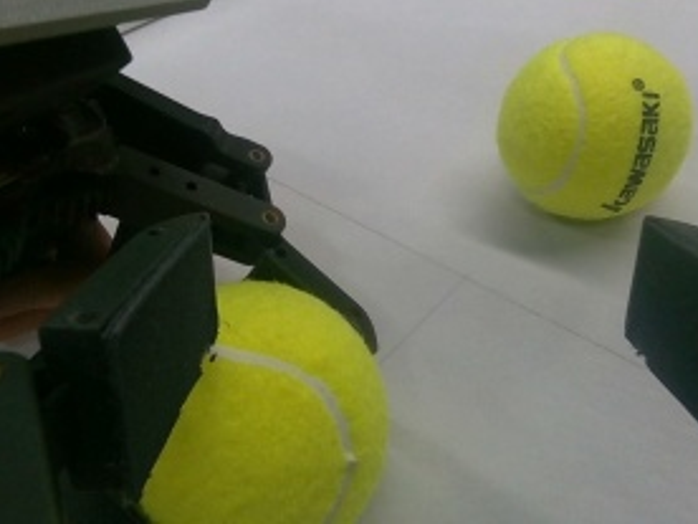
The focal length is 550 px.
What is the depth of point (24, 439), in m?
0.051
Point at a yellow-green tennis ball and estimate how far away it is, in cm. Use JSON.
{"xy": [598, 102], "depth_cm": 17.2}
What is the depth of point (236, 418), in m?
0.100
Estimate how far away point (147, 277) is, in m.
0.073
